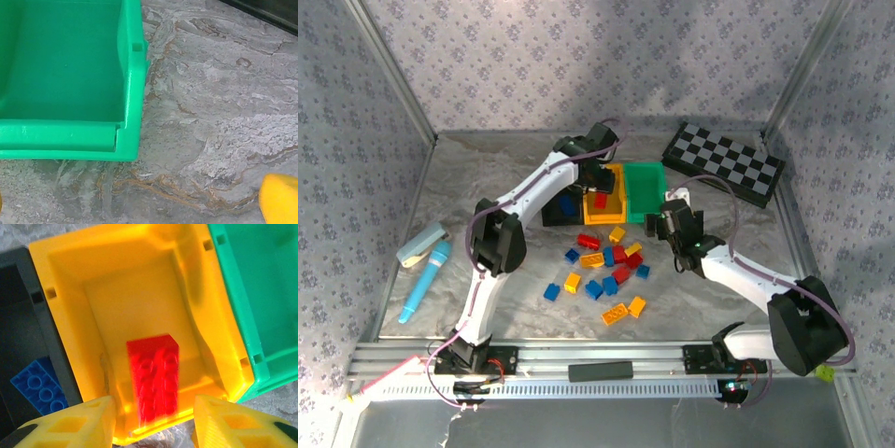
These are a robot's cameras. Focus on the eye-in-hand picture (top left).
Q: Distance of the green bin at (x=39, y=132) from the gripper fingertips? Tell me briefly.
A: Around 9.5 centimetres to the green bin at (x=39, y=132).
